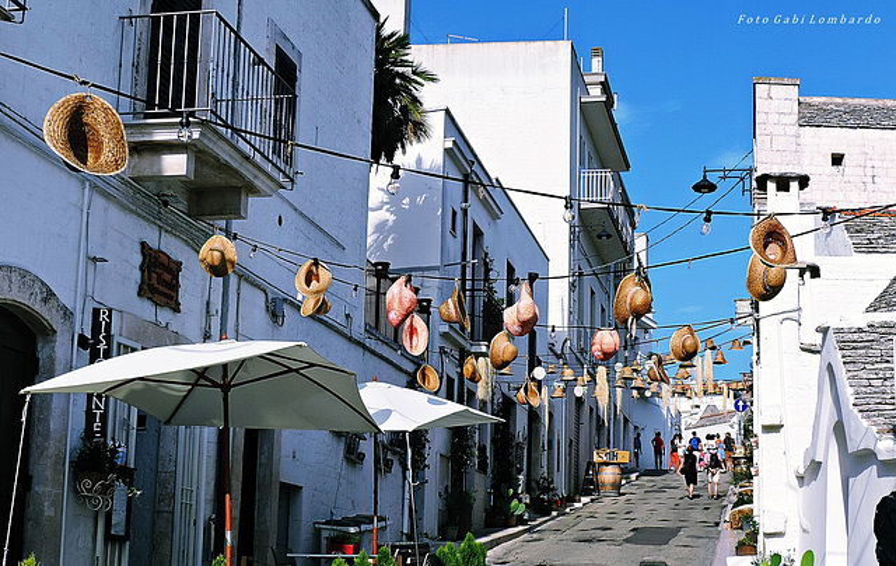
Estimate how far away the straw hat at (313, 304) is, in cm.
1360.9
